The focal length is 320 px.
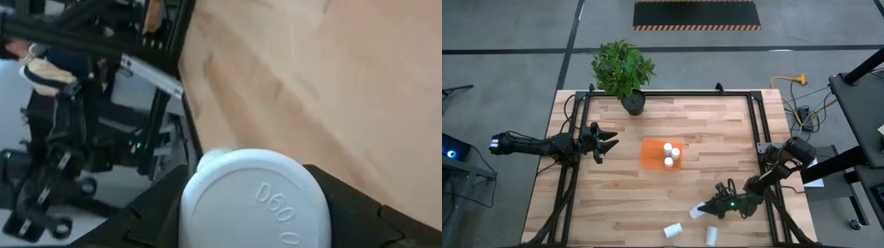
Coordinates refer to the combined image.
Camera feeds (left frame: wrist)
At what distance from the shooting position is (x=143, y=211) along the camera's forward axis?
0.237 feet

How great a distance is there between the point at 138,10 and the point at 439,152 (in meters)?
1.774

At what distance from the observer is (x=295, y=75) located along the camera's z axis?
228 millimetres

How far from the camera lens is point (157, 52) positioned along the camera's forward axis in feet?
2.057

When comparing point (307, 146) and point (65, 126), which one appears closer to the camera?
point (307, 146)

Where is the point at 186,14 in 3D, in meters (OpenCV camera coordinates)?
(-0.064, -0.204, 0.599)

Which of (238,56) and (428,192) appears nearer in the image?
(428,192)

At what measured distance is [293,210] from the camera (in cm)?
7.9

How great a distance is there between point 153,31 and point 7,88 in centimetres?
266.3

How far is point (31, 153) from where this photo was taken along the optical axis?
607mm

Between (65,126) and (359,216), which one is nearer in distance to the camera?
(359,216)

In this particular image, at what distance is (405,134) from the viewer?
13.7cm

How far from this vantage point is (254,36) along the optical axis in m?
0.310

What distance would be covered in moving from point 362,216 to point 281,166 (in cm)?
2.2

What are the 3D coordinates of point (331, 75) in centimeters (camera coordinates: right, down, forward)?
(6.5, -2.9, 19.2)

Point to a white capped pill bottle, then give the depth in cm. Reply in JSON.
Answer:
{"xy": [255, 227], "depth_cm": 8.0}

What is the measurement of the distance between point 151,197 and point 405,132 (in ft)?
0.372

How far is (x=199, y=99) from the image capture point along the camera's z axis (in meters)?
0.453
